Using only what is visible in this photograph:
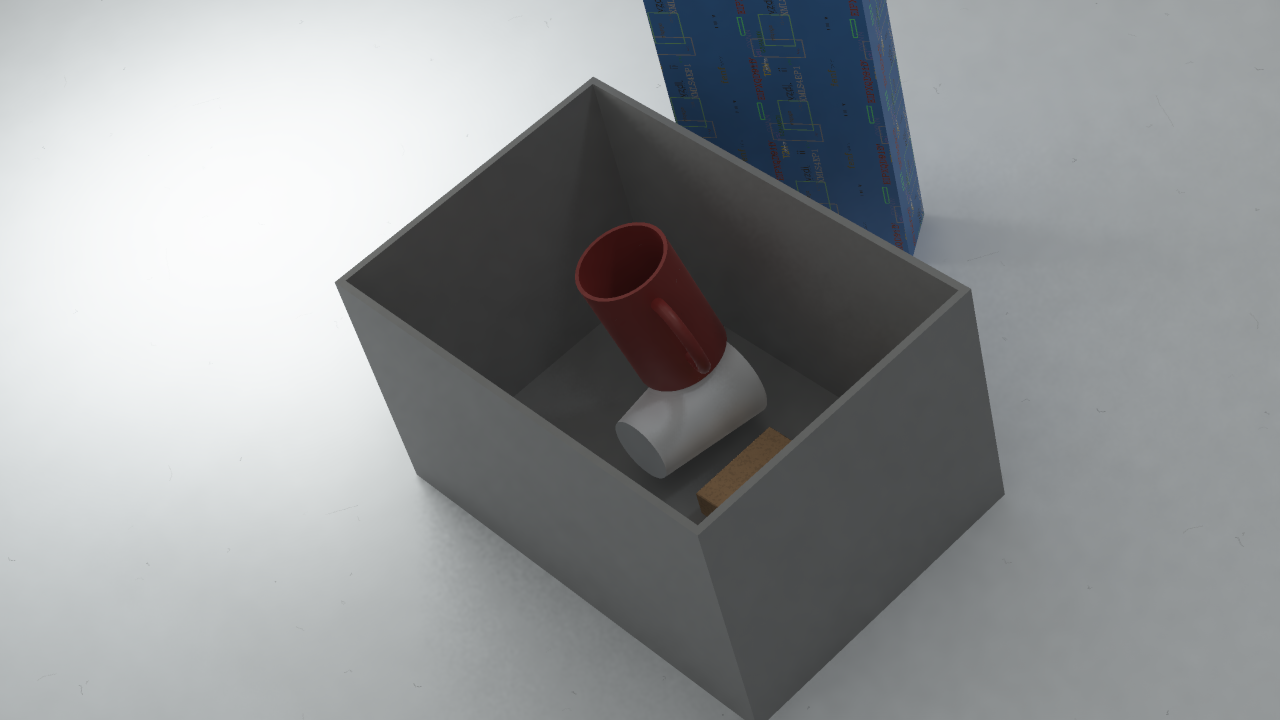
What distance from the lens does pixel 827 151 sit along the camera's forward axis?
6.423ft

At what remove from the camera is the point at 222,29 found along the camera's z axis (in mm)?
2423

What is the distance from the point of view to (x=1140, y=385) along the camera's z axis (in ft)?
6.226

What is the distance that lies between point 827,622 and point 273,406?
54.7 centimetres

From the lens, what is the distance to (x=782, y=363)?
6.507 ft

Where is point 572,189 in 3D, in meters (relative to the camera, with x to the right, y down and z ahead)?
(-0.052, -0.131, 1.956)

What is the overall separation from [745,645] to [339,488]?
434mm

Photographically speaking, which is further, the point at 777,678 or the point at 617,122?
the point at 617,122

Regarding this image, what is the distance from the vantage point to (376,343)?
1.849 m

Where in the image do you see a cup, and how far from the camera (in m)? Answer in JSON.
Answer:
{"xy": [691, 416], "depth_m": 1.881}

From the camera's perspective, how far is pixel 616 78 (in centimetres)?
225.6

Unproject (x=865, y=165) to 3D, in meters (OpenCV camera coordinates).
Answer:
(0.174, -0.150, 1.958)

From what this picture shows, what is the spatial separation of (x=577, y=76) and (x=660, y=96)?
0.087 metres

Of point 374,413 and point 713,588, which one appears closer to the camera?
point 713,588

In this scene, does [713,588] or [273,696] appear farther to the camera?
[273,696]

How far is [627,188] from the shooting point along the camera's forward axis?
1992 millimetres

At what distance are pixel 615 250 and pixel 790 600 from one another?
31.0 centimetres

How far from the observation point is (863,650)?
179.0 centimetres
